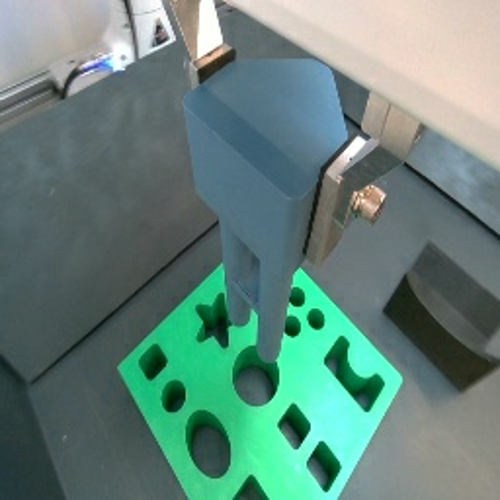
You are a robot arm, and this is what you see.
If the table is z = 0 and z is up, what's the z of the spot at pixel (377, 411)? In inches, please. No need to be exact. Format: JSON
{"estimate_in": 2}
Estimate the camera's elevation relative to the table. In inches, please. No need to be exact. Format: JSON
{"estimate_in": 15}
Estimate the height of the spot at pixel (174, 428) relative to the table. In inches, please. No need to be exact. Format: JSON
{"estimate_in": 2}
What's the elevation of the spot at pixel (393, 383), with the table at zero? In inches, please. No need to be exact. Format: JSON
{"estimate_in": 2}
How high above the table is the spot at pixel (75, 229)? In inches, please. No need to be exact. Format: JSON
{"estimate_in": 0}
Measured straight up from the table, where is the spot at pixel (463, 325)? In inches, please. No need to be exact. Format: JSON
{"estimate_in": 1}
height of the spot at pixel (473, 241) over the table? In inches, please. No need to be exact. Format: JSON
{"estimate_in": 0}
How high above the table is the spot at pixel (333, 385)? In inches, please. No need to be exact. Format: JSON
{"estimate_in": 2}
